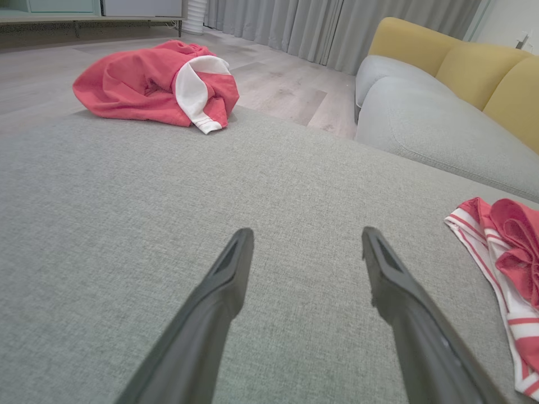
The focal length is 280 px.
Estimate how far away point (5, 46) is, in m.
1.303
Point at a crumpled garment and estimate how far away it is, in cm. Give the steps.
Pixel: (154, 84)
Edge pixels: (85, 70), (238, 94)
Size in the image = √((238 - 85)² + (94 - 70)²) = 155 px
Actual size ≈ 17.7 cm
Distance from the camera = focal length × actual size / size in the image = 280 × 17.7 / 155 = 32.0 cm
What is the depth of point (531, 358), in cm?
16.2
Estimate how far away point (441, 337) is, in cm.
6.2
